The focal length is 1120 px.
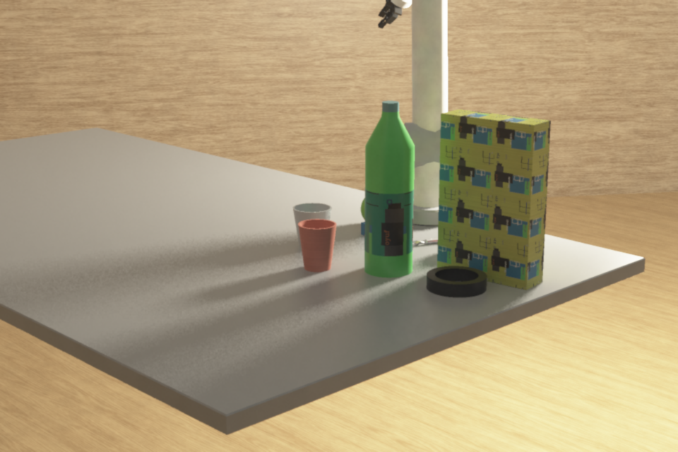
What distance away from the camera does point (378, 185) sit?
6.491 feet

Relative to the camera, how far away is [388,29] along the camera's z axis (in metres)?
5.375

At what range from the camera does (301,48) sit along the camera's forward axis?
5.325 m

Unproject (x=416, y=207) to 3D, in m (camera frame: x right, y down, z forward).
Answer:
(0.163, -0.038, 2.365)

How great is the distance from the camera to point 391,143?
1.960 metres

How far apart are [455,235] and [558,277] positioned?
202 mm

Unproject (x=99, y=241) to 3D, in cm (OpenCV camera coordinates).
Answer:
(-47.9, 3.2, 224.1)

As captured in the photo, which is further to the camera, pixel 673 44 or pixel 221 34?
pixel 673 44

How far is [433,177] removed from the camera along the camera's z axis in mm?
2352

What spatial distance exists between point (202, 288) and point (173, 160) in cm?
109.2

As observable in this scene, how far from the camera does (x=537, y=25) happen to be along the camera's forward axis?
5.499 meters

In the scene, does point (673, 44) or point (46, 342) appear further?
point (673, 44)

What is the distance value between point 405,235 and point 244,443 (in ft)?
4.083

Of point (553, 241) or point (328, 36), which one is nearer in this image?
point (553, 241)

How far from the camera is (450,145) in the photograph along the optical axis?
1.987 meters

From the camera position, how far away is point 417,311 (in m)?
1.847

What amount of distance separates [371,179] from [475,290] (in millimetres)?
271
